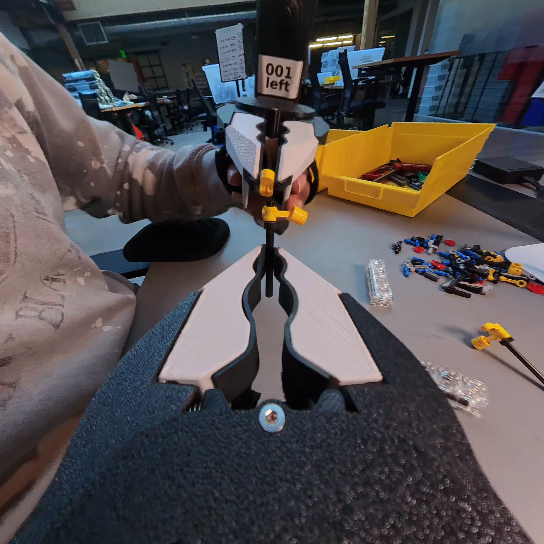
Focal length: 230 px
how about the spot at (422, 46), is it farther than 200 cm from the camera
yes
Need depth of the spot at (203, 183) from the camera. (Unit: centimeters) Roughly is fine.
31
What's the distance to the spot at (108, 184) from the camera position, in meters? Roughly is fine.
0.33
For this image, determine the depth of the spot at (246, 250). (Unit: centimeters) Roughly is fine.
38
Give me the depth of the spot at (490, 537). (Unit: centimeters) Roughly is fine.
4
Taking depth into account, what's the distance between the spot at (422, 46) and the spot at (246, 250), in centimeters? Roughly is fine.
664
